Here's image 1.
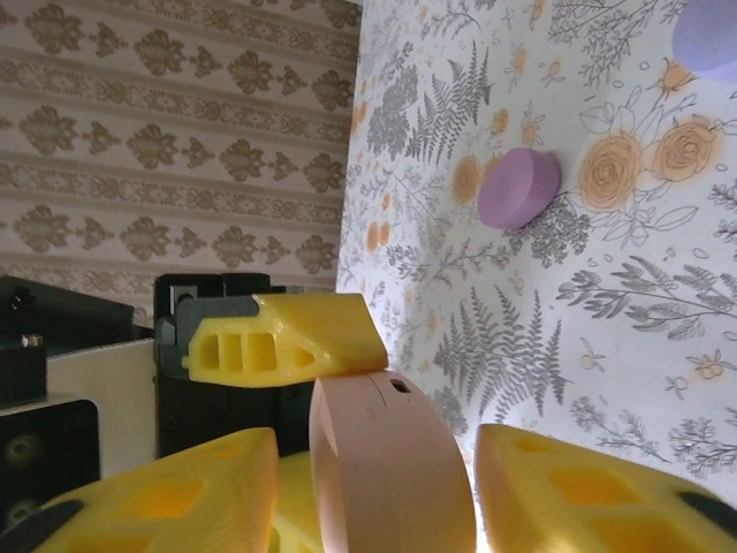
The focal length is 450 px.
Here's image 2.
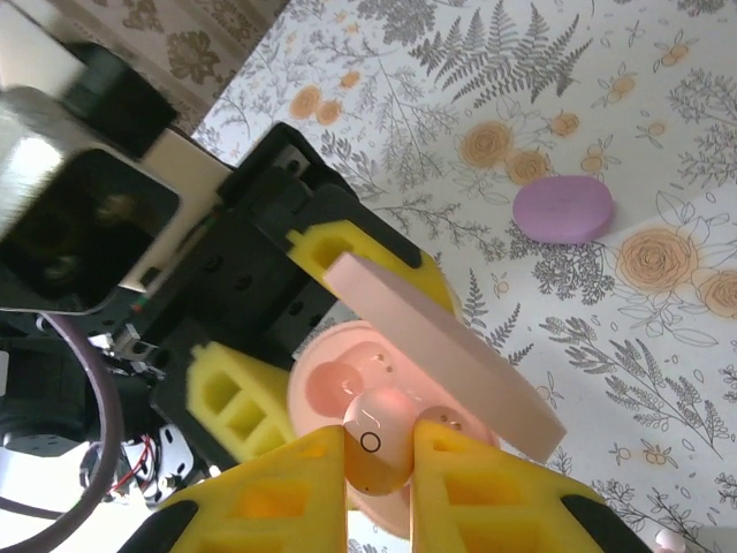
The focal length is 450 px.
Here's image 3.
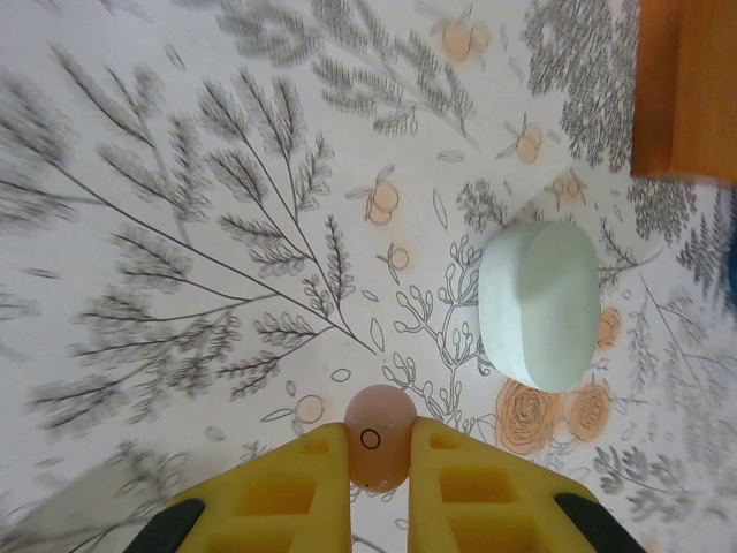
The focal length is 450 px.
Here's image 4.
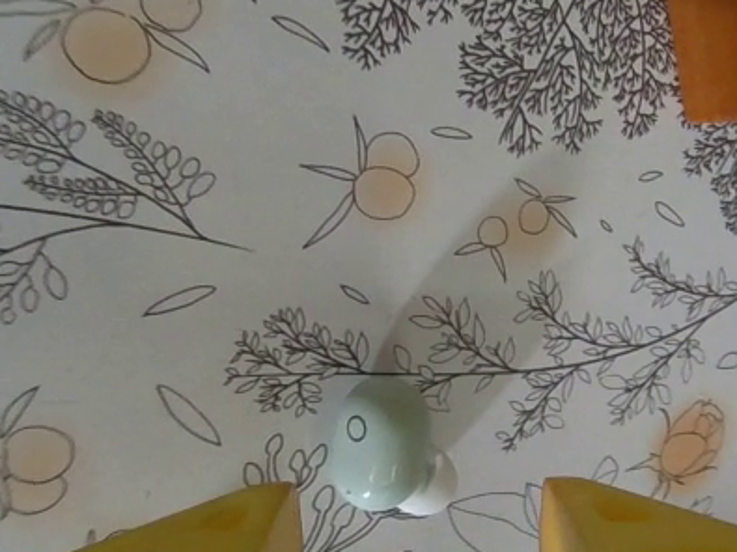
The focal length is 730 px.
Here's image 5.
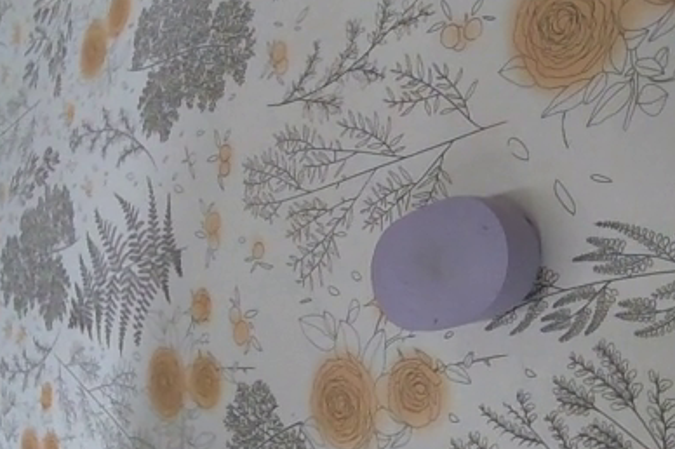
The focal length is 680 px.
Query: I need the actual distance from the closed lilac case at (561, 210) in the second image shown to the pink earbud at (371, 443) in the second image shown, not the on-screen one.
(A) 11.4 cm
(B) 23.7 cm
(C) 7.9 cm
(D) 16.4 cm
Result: (B) 23.7 cm
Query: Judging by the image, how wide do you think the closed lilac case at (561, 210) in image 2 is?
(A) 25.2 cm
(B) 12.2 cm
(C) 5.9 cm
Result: (C) 5.9 cm
